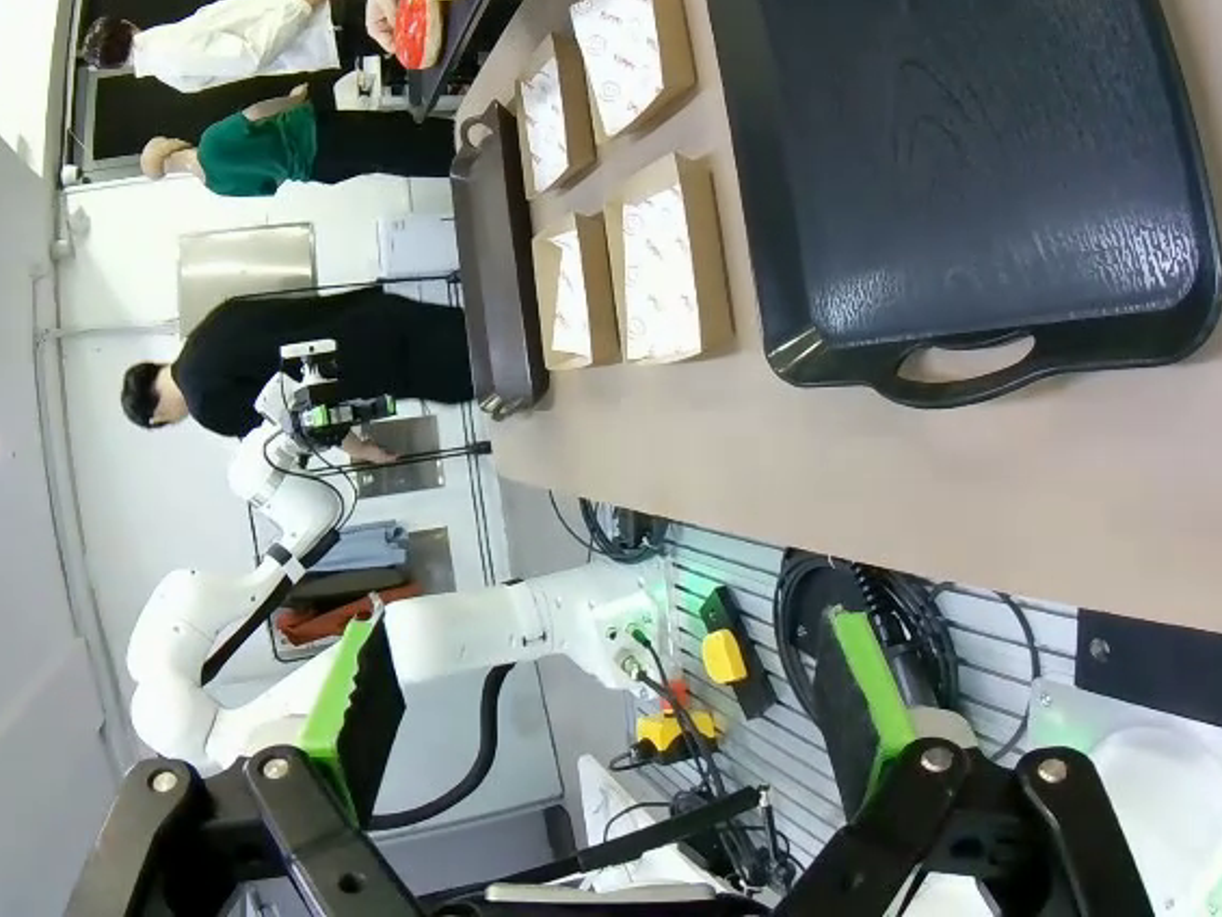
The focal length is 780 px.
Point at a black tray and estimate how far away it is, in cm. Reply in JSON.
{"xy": [487, 169], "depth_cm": 100.5}
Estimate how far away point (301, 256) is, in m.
3.891
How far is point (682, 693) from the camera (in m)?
0.971
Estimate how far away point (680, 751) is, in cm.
93.8
